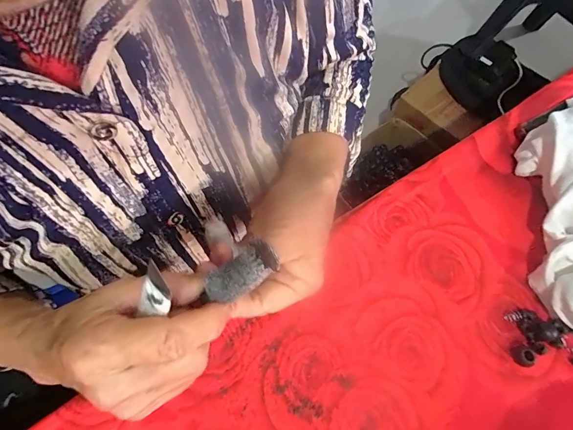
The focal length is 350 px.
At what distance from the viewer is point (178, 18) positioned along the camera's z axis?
17.7 centimetres

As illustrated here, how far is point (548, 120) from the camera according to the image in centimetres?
32.4

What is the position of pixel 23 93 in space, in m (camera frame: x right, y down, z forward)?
(-0.109, -0.051, 0.144)

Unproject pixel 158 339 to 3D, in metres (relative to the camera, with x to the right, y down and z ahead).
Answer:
(-0.064, 0.063, 0.174)

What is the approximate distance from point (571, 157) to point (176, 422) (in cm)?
38.1

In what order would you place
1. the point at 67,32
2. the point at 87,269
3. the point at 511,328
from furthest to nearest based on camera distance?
the point at 511,328 > the point at 87,269 > the point at 67,32

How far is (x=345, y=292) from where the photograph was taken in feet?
0.947

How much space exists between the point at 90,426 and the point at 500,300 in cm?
33.1

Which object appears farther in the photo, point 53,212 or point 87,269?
point 87,269

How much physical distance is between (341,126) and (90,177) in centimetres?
19.0

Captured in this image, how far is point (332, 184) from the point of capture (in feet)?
0.848

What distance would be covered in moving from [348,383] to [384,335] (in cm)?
4.7

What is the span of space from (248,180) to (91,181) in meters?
0.110

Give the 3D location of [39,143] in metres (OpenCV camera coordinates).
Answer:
(-0.123, -0.035, 0.172)

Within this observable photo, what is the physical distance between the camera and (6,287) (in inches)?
10.59

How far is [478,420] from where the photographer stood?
0.256m

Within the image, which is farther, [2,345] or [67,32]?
[2,345]

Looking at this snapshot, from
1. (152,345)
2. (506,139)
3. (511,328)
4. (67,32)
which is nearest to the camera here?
(67,32)

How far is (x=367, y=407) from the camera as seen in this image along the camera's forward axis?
25.9cm

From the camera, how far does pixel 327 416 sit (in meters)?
0.256

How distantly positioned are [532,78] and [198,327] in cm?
87.7

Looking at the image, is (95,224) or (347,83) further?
(347,83)

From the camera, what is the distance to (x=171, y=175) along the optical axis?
0.232 m
